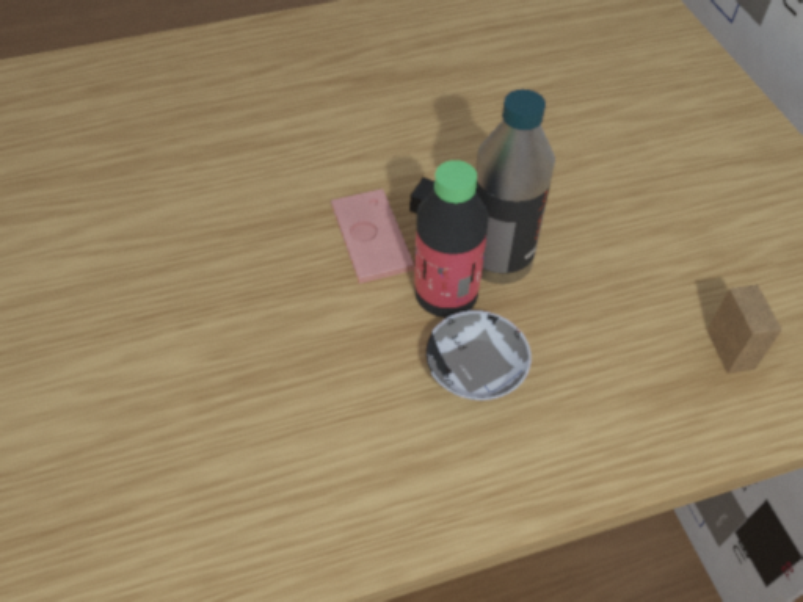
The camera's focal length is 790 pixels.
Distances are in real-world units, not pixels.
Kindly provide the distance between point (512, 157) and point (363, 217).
18.6 cm
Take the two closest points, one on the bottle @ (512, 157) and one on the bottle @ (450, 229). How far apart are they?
0.5 cm
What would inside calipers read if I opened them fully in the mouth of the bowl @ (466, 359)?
7.9 cm
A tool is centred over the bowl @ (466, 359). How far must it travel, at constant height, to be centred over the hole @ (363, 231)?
16.9 cm
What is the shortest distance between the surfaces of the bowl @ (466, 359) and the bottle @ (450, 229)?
1.2 cm
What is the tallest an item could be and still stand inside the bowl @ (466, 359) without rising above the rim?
1.8 cm
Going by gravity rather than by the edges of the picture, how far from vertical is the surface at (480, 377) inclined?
90 deg
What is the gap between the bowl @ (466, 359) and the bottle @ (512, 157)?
4.9 cm
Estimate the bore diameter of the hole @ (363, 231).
2.5 cm
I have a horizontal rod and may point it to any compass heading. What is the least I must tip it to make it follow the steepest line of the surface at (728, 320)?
90 deg
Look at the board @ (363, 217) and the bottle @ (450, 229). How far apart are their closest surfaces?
0.9 cm
